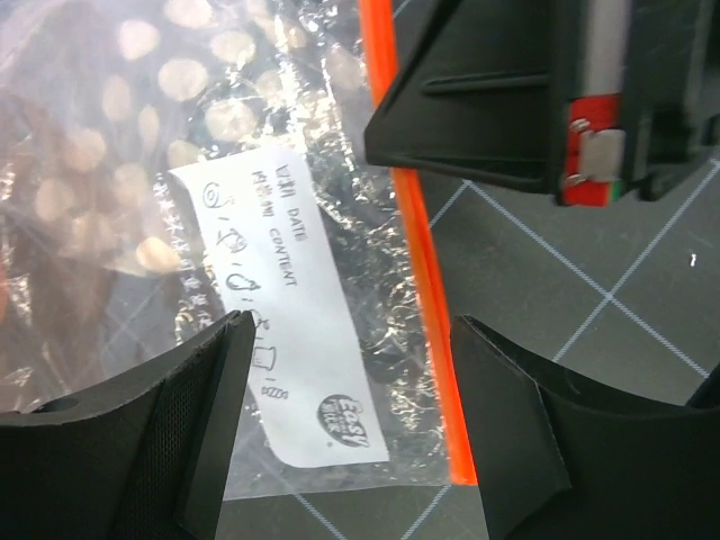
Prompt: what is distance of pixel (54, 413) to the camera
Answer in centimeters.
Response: It's about 6.9 centimeters away.

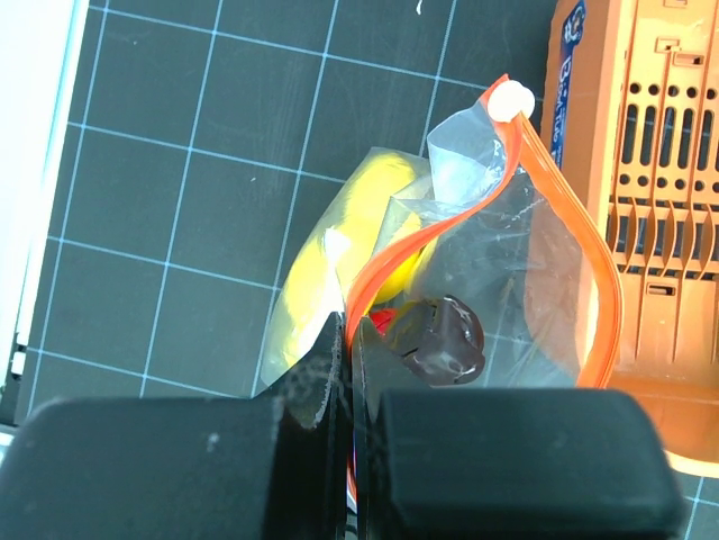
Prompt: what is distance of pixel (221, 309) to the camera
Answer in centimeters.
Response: It's about 40.8 centimeters away.

